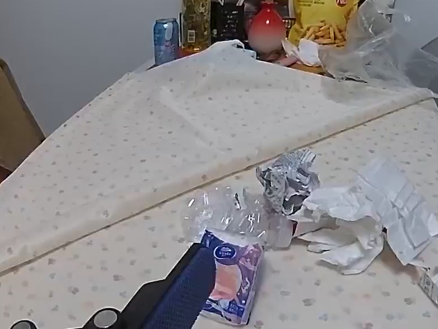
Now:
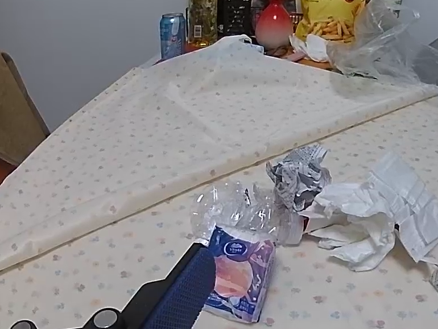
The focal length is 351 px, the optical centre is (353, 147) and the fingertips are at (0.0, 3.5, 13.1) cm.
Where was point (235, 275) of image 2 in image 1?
[225, 278]
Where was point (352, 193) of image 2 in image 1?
[340, 197]
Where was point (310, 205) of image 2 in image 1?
[298, 209]
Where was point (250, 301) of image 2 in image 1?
[239, 304]
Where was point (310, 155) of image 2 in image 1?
[299, 160]
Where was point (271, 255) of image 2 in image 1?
[259, 259]
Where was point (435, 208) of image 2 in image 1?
[424, 211]
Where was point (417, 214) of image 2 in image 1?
[405, 218]
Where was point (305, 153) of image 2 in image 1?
[294, 157]
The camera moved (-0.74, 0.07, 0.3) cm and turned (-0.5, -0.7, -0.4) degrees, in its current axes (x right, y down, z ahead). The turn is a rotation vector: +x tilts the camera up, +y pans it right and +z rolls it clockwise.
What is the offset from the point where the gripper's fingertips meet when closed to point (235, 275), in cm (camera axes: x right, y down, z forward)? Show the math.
In image 1: (225, 278)
Lens distortion: too large to triangulate
Depth by eye ≈ 24.8 cm
Right of the camera ≈ -9.1 cm
Down from the camera ≈ 10.0 cm
From the fingertips = (right, down, depth) - fingertips = (-9.1, 10.0, 24.8) - (0.0, 3.5, 13.1) = (-9.1, 6.5, 11.7) cm
Would closing now pinch that exact spot? no
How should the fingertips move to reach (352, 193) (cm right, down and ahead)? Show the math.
In image 1: (340, 197)
Lens distortion: small
With the camera's turn undone = (340, 197) rotated by (0.5, 0.7, 0.4) degrees = (344, 194)
Disparity in x = 344 - 352 = -8 px, too small to triangulate
Depth by eye ≈ 30.3 cm
Right of the camera = (x - centre x) · depth / focal length = (352 - 353) · 30.3 / 351 = -0.1 cm
Down from the camera = (y - centre y) · depth / focal length = (193 - 147) · 30.3 / 351 = 4.0 cm
From the fingertips = (right, down, depth) - fingertips = (-0.1, 4.0, 30.3) - (0.0, 3.5, 13.1) = (-0.1, 0.5, 17.2) cm
Would closing now pinch that exact spot? no
